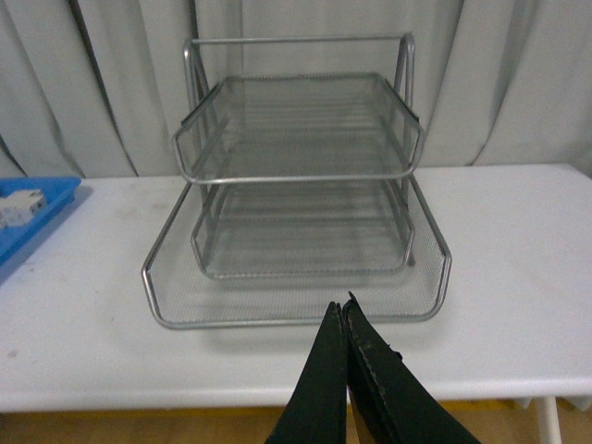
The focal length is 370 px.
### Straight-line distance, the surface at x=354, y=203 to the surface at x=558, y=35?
Around 41.0 centimetres.

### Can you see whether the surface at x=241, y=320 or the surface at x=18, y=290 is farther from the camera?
That's the surface at x=18, y=290.

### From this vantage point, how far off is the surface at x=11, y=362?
I'd estimate 39.1 centimetres.

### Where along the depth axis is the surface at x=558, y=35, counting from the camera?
The camera is 57.3 centimetres from the surface at x=558, y=35.

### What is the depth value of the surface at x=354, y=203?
About 62.9 centimetres from the camera.

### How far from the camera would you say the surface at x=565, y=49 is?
It's about 58.6 centimetres away.

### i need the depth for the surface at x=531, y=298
Estimated at 44.5 centimetres.

